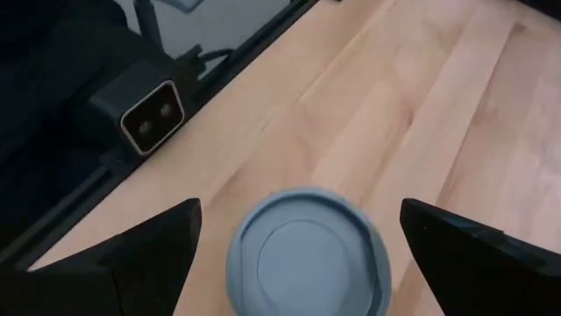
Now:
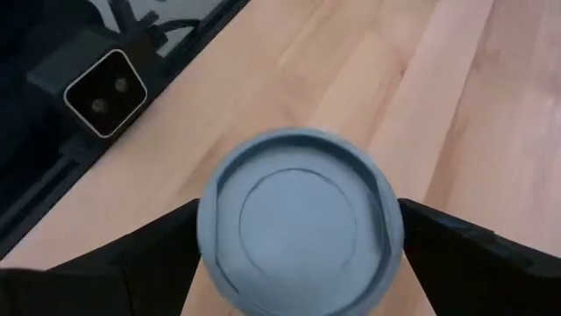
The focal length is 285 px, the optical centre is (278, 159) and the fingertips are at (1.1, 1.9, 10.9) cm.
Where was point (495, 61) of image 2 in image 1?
[493, 119]
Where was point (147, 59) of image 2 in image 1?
[188, 86]
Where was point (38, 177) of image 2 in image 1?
[78, 183]
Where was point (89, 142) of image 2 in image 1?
[127, 156]
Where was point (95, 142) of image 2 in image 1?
[132, 157]
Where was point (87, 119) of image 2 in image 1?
[134, 139]
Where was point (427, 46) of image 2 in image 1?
[433, 99]
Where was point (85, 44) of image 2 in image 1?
[142, 74]
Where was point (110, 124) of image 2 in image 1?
[150, 142]
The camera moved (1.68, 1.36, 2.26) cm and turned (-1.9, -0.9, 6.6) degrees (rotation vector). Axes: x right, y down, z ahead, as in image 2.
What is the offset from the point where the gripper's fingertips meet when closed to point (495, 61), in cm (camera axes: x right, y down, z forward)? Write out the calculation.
Match in image 1: (493, 119)
Lens distortion: small
Corrected for the turn = (493, 119) rotated by (1.9, 0.9, -6.6) degrees = (495, 84)
Disparity in y = 84 - 61 = 23 px
Pixels from centre = 84 - 159 = -75 px
Depth = (focal length * move down - pixels from centre * move ahead) / disparity = (285 * 1.36 - (-75) * 2.26) / 23 = (387.6 - (-169.5)) / 23 = 557.1 / 23 = 24.2 cm
Right of the camera ~ 18.7 cm
Down from the camera ~ -8.4 cm
Offset = (right, down, depth) - fingertips = (18.7, -8.4, 24.2) - (1.1, 1.9, 10.9) = (17.6, -10.3, 13.3) cm
Between the fingers? no
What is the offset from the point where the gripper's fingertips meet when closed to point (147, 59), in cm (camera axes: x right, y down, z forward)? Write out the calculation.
Match in image 1: (188, 86)
Lens distortion: small
Corrected for the turn = (188, 86) rotated by (1.9, 0.9, -6.6) degrees = (184, 87)
Disparity in x = 184 - 147 = 37 px
Pixels from centre = 184 - 278 = -94 px
Depth = (focal length * move right - pixels from centre * move ahead) / disparity = (285 * 1.68 - (-94) * 2.26) / 37 = (478.8 - (-212.44)) / 37 = 691.24 / 37 = 18.7 cm
Right of the camera = (x - centre x) * depth / focal length = (147 - 278) * 18.7 / 285 = -8.6 cm
Down from the camera = (y - centre y) * depth / focal length = (59 - 159) * 18.7 / 285 = -6.6 cm
Offset = (right, down, depth) - fingertips = (-8.6, -6.6, 18.7) - (1.1, 1.9, 10.9) = (-9.7, -8.5, 7.8) cm
Between the fingers? no
